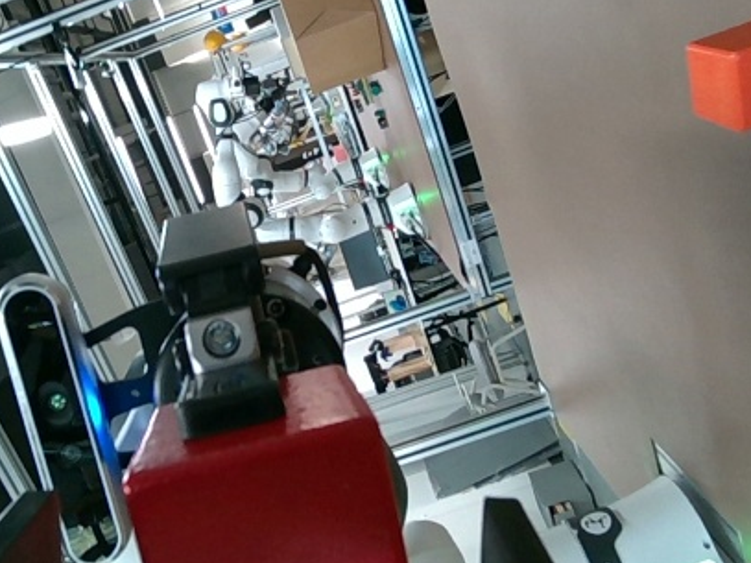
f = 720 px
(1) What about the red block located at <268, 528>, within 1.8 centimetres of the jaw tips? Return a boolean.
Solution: false
